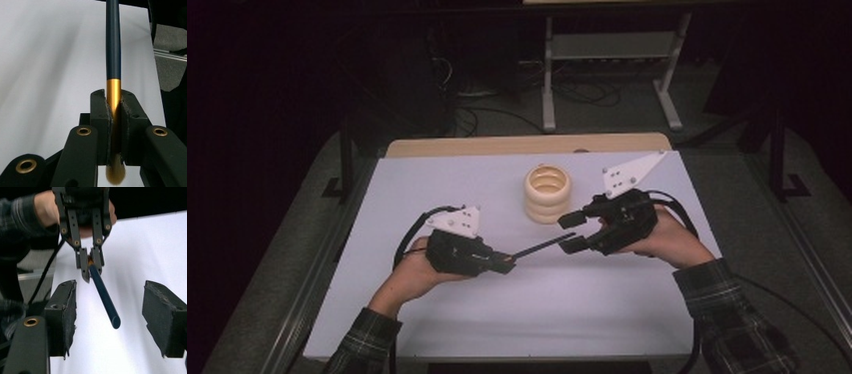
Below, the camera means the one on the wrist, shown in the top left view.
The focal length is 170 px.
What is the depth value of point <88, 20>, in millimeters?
About 402 mm
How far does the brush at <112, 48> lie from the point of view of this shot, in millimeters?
About 102 mm
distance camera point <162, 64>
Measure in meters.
About 1.364 m
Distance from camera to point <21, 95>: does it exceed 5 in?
Yes
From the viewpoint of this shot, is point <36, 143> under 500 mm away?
Yes
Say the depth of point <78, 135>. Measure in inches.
About 2.8 in
